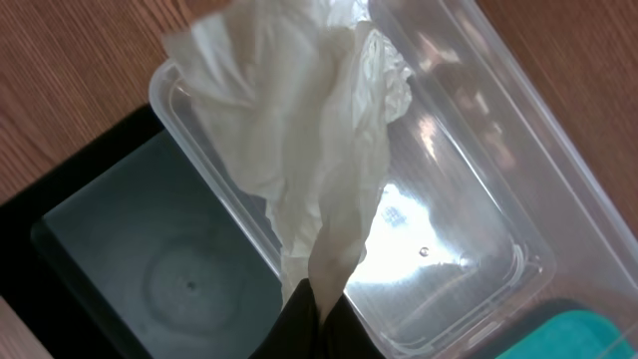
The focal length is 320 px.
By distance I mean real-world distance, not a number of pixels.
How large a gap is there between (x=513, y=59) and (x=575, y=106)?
76 mm

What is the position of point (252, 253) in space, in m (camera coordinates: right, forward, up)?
(-0.059, 0.285, -0.064)

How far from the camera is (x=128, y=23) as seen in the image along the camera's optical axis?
0.271 m

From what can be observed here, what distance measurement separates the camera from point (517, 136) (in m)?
0.297

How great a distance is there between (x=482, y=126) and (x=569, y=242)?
0.461 ft

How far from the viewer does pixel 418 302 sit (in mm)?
294

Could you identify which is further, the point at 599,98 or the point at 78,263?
the point at 599,98

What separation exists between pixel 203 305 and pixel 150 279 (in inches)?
2.04

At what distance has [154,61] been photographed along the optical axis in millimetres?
273

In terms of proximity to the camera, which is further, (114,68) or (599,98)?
(599,98)

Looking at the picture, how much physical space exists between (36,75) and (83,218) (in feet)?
0.413

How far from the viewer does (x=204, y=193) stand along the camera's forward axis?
0.281 m

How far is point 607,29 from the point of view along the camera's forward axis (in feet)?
0.996

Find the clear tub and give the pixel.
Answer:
[469,199]

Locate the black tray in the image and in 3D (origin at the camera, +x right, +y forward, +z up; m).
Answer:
(151, 260), at (-0.147, 0.280, -0.070)

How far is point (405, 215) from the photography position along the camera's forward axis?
0.954 ft

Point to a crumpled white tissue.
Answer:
[299, 119]

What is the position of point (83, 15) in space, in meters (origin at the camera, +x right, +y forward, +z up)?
(-0.199, 0.269, 0.139)

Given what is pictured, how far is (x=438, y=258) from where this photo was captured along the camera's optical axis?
294 mm
